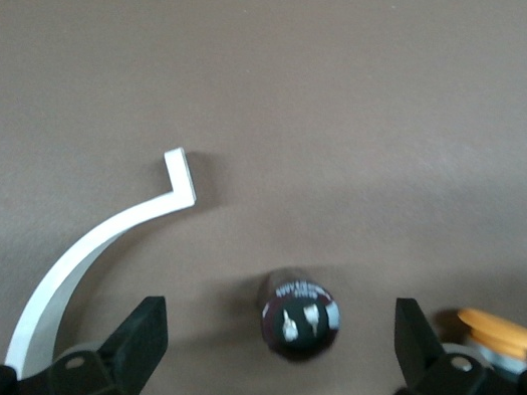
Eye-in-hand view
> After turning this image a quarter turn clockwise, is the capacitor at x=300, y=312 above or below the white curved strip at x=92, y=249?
Below.
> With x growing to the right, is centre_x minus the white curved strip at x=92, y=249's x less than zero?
No.
